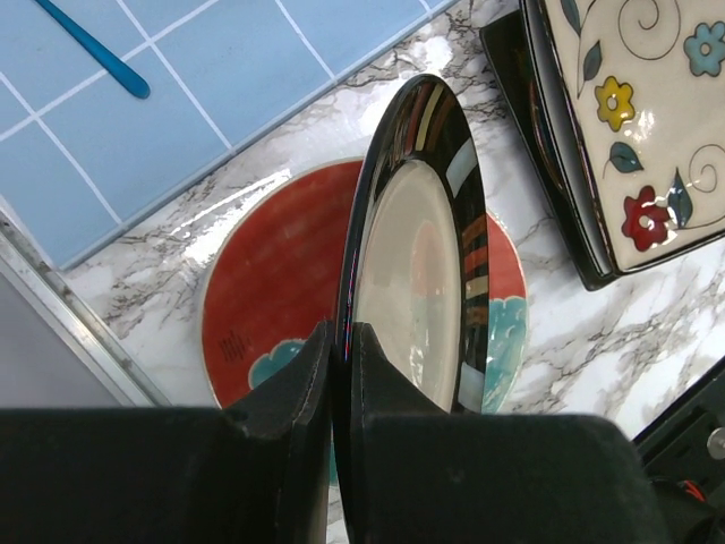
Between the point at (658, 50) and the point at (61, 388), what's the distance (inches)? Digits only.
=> 17.6
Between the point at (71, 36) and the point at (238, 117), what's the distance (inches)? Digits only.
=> 4.1
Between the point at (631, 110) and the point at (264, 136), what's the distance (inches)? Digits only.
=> 9.6
